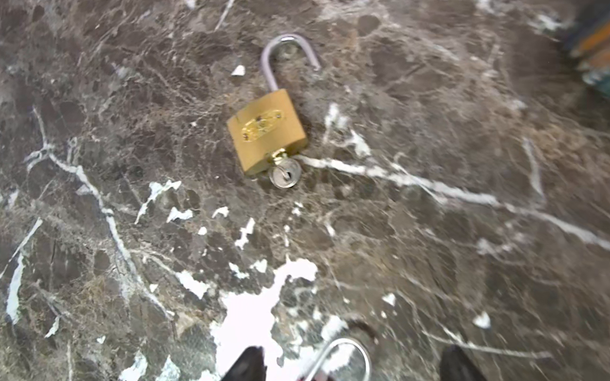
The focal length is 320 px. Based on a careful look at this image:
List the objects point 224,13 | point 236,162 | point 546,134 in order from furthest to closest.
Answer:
1. point 224,13
2. point 236,162
3. point 546,134

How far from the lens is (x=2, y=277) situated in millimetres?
298

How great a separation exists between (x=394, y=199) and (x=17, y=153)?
0.33 m

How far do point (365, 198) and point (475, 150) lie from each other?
0.07 metres

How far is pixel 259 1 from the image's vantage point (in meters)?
0.26

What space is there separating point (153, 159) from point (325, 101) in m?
0.14

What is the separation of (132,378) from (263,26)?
25.6 cm

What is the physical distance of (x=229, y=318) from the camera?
0.22m

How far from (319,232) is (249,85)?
11.9cm

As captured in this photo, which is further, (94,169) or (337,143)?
(94,169)

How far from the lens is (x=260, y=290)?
0.22 metres

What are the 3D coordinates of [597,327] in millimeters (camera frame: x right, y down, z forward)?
(153, 67, 147)

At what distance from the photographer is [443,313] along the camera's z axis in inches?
6.88

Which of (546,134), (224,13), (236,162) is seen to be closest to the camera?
(546,134)

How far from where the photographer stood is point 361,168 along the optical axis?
0.677 ft

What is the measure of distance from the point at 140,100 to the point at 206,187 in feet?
0.33

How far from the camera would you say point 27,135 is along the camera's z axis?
1.047 ft

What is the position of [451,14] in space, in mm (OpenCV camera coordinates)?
(100, -112, 201)

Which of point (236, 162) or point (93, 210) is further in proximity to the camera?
point (93, 210)

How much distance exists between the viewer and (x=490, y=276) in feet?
0.55

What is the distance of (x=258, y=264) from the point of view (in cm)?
22.1

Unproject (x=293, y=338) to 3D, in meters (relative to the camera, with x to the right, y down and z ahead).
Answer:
(-0.006, 0.086, 0.204)

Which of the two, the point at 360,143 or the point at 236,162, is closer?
the point at 360,143
